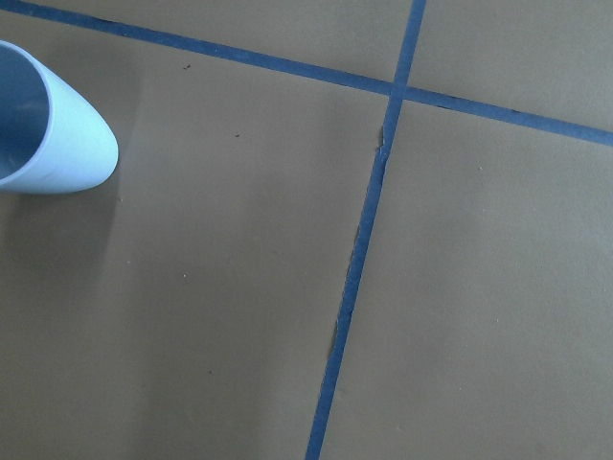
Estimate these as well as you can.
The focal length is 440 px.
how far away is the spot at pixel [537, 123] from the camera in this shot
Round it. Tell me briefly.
It's 33 cm away.
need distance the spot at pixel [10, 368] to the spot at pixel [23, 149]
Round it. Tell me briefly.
About 16 cm apart.
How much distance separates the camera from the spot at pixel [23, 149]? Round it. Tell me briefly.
Approximately 31 cm.
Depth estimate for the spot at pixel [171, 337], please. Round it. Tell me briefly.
Estimated at 33 cm.
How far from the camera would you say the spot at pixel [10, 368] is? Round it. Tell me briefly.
Approximately 33 cm.
